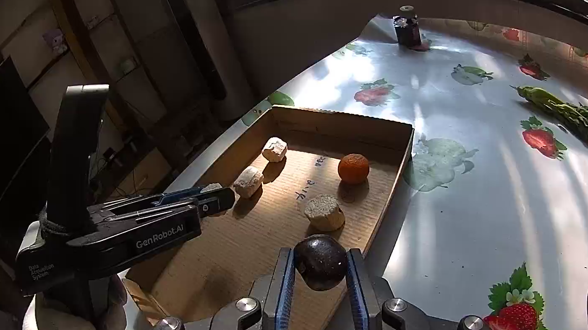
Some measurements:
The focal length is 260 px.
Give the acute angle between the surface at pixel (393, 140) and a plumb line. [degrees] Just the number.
15
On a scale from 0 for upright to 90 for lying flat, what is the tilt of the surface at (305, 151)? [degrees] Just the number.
90
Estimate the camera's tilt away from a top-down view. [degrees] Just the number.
50
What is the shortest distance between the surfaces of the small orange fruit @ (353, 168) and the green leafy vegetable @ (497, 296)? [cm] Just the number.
16
